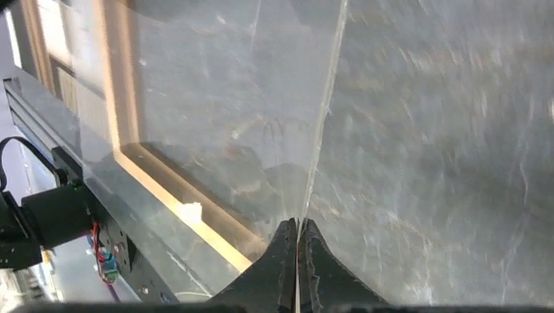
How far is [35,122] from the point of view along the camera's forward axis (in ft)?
1.966

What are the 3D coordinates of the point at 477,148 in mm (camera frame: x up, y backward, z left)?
(3, -144, -71)

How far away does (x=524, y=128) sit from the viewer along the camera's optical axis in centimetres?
13.1

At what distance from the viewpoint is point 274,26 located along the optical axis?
0.204 m

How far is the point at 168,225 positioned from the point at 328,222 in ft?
0.642

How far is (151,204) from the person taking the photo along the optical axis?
1.243 ft

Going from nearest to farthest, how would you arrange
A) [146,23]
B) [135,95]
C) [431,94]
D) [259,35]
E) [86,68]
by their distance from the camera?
[431,94]
[259,35]
[146,23]
[135,95]
[86,68]

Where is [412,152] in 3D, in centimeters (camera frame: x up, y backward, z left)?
(0.2, -16.4, -5.4)

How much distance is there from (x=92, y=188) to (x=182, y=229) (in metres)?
0.187

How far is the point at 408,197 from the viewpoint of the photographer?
172 mm

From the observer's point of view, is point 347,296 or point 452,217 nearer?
point 347,296

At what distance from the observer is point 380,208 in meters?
0.184

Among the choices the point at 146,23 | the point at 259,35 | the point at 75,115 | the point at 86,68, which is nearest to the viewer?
the point at 259,35

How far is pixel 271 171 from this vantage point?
0.236 m

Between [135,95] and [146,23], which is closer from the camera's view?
[146,23]

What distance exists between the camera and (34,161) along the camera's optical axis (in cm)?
66.6

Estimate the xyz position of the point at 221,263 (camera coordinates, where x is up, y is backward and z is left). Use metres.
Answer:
(-0.080, -0.312, 0.041)

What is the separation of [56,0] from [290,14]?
29.6 cm

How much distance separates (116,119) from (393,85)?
249mm

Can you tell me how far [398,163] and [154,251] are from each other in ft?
0.985

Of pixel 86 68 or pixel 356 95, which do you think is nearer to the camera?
pixel 356 95

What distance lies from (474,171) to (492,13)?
0.176ft

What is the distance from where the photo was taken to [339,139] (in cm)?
19.1
